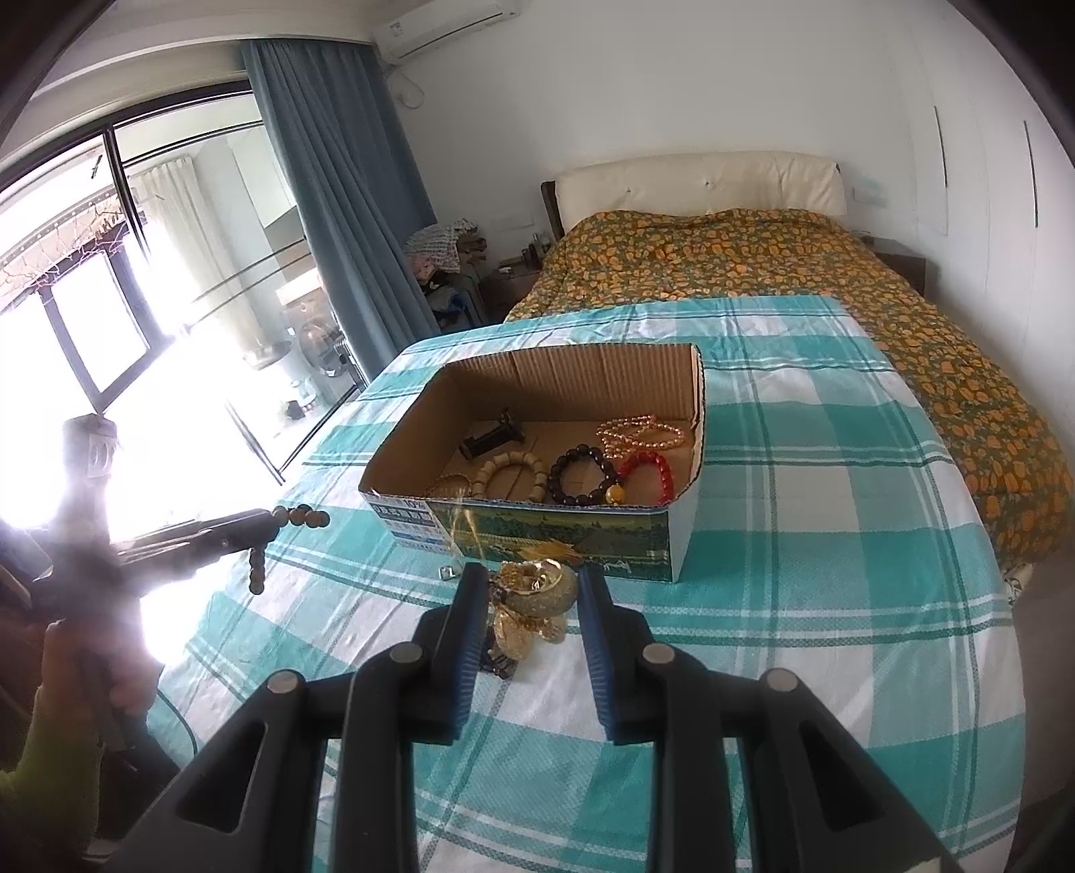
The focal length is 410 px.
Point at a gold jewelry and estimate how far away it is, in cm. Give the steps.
Pixel: (621, 434)
Edge pixels: (601, 441), (679, 428)
Apparent span = √((679 − 601)² + (441 − 428)²) = 79 px
Real span ≈ 8.2 cm
Distance from the camera = focal length × real span / apparent span = 410 × 8.2 / 79 = 42.6 cm
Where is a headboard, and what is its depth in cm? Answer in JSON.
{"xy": [703, 183], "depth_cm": 165.5}
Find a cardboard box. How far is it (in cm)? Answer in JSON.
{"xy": [557, 392], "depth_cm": 45.2}
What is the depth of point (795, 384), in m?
0.409
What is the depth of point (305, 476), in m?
0.580
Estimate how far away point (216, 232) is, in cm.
208.5
